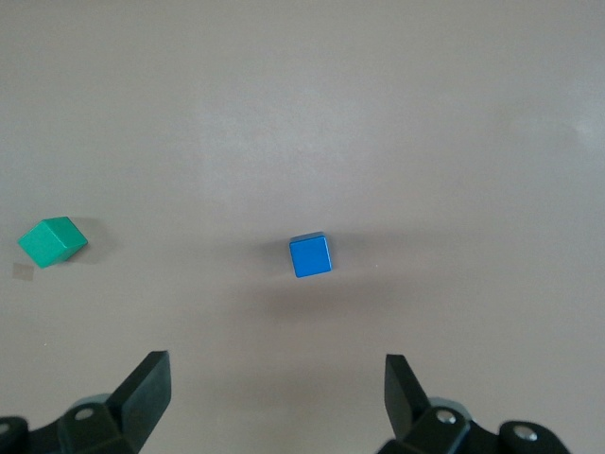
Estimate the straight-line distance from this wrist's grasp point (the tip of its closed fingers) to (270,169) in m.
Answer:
0.388

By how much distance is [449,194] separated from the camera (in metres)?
0.529

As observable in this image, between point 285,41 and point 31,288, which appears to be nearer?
point 285,41

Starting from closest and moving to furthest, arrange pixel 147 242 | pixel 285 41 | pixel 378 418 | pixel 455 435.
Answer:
1. pixel 455 435
2. pixel 285 41
3. pixel 147 242
4. pixel 378 418

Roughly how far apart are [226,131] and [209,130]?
2.4 centimetres

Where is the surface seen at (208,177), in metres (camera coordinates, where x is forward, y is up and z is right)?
(0.523, 0.073, -0.138)

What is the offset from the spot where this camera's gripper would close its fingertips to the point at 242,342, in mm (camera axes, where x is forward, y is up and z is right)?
(392, -114, -84)

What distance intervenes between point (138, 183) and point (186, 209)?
0.077 m

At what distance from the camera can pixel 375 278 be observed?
1.787ft

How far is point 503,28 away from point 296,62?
29.0 centimetres

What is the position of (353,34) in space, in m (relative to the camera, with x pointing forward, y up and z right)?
(0.500, 0.267, 0.066)

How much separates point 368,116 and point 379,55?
0.277ft

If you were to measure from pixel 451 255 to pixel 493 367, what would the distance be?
0.193 meters

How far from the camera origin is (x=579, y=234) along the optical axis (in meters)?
0.539

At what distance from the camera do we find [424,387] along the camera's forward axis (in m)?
0.568

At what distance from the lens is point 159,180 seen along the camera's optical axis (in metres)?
0.523

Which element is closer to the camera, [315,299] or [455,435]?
[455,435]

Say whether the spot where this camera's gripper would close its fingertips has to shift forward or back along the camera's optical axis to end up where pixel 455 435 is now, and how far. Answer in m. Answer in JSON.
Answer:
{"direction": "back", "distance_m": 0.067}

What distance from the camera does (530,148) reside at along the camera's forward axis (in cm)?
52.2

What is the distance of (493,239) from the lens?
0.539 metres

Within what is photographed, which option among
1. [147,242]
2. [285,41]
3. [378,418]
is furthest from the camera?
[378,418]

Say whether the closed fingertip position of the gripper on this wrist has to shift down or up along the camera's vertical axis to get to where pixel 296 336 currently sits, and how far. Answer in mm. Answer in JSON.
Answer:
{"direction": "down", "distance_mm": 104}

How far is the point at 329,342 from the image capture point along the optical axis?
557 mm

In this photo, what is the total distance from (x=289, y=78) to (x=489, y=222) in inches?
13.99

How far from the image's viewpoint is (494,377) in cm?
56.7

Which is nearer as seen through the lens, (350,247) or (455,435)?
(455,435)

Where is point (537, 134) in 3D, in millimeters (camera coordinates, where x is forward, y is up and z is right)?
(519, 134, 333)
